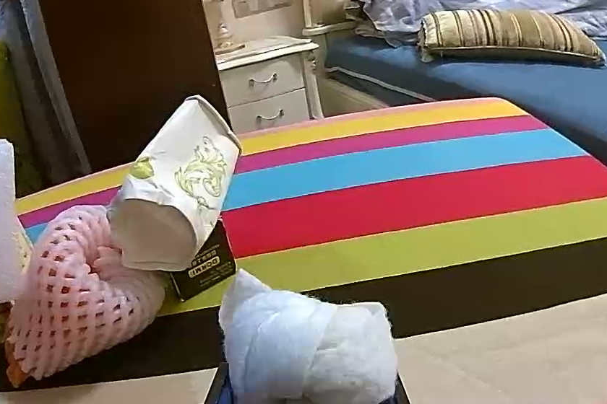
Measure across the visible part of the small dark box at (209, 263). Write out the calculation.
Actual size ≈ 4.3 cm
Endpoints: (176, 298), (229, 244)
Size in pixels = √((229 − 176)² + (298 − 244)²) = 76 px
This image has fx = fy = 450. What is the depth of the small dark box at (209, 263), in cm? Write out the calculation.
Depth = focal length × actual size / size in pixels = 450 × 4.3 / 76 = 25.5 cm
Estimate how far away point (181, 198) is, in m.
0.201
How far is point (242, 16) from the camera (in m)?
1.700
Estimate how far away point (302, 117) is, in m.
1.678
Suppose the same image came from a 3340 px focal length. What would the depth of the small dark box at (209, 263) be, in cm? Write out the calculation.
Depth = focal length × actual size / size in pixels = 3340 × 4.3 / 76 = 189.0 cm
